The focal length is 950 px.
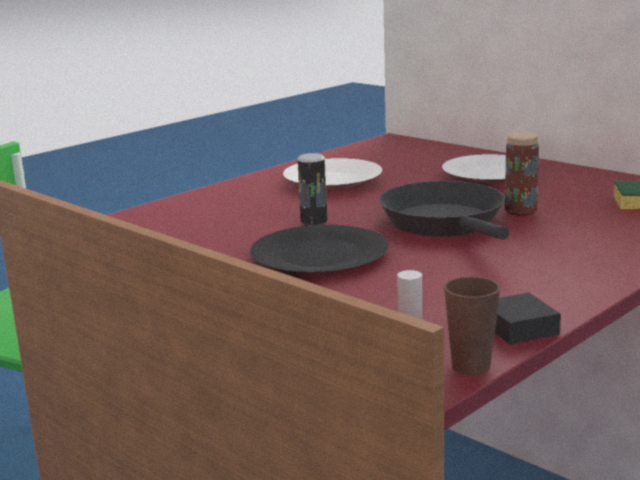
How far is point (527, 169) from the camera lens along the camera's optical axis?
181.3 centimetres

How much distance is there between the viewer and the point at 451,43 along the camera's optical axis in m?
2.343

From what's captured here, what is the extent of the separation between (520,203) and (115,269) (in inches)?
30.77

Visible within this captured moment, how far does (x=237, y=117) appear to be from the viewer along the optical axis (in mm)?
6875

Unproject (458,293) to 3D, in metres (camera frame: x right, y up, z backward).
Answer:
(0.183, -0.071, -1.257)

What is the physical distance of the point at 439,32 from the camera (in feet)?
7.742

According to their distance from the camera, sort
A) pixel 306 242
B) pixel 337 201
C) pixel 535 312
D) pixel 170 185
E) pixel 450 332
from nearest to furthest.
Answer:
pixel 450 332 < pixel 535 312 < pixel 306 242 < pixel 337 201 < pixel 170 185

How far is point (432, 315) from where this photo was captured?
1.424 meters

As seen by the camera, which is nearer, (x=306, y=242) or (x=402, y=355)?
(x=402, y=355)

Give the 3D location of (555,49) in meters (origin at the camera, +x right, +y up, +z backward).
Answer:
(0.530, 0.428, -2.146)

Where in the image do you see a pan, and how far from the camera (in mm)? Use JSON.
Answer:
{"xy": [444, 205], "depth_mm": 1921}

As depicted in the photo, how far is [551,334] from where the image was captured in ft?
4.386

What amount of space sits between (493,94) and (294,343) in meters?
1.220

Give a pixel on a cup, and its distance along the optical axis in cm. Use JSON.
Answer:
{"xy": [471, 322], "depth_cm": 120.6}

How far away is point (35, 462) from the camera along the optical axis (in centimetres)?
262.8

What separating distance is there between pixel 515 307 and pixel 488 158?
0.907 meters

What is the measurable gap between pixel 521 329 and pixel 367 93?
20.825ft

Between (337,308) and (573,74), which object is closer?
(337,308)

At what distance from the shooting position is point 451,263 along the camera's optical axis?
1.624m
